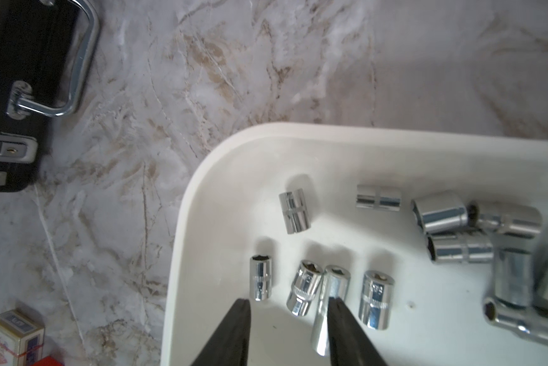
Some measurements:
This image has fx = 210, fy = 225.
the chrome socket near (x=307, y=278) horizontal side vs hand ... right
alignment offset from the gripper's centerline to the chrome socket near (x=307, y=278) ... right by 1.1 centimetres / down by 2.4 centimetres
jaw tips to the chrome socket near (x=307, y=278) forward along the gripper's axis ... 3.8 centimetres
